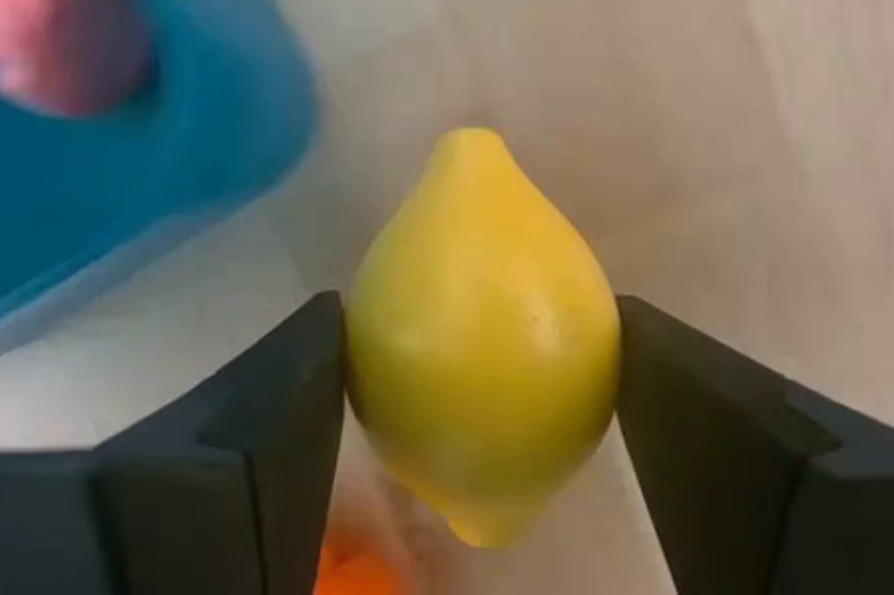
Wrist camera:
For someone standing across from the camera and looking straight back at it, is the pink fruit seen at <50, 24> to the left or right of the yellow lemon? right
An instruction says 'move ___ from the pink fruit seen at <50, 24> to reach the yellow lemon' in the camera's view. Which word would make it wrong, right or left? left
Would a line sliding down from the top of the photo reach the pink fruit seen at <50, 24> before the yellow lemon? yes
